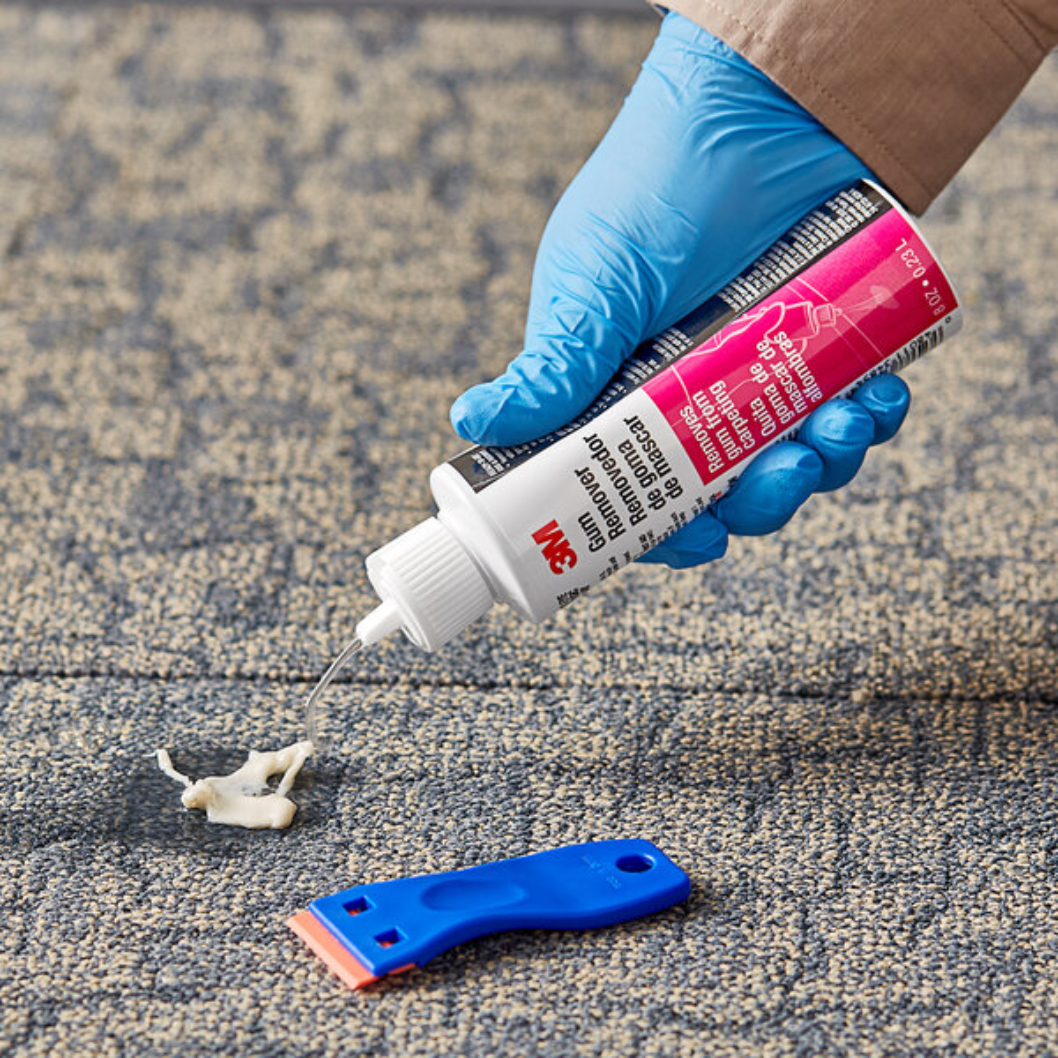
camera to the blue plastic scraper at <485, 903> distance pls
(Unit: inches) Tell me briefly.

About 21.1 inches.

camera to the white gum wad at <245, 789> distance pls
(Unit: inches) Tell me briefly.

About 22.8 inches.

camera to the bottle cap at <424, 588> distance pls
(Unit: inches) Tell me briefly.

About 21.2 inches.

camera to the pink label at <803, 344> distance pls
(Unit: inches) Tell me briefly.

About 21.6 inches.

